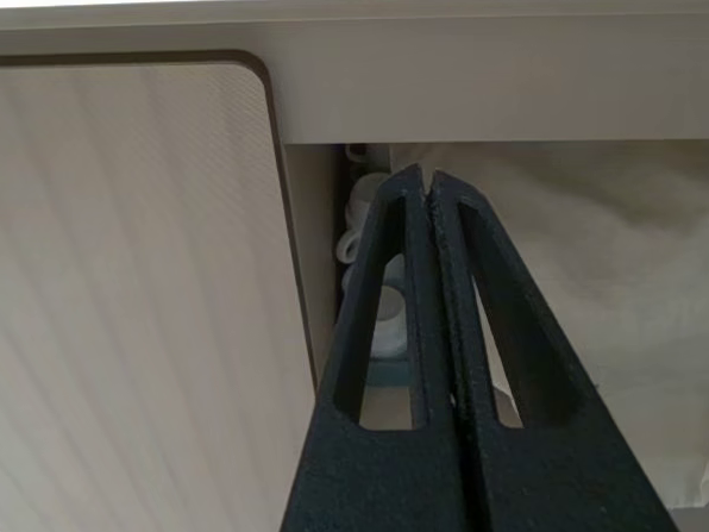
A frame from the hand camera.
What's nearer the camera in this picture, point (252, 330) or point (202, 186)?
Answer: point (202, 186)
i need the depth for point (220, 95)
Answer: about 459 mm
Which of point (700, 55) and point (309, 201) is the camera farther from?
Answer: point (309, 201)
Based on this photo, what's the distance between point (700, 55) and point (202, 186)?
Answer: about 315 mm
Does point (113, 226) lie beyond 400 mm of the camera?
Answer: yes
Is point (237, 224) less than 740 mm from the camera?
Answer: yes
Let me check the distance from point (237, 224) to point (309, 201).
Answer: about 89 mm
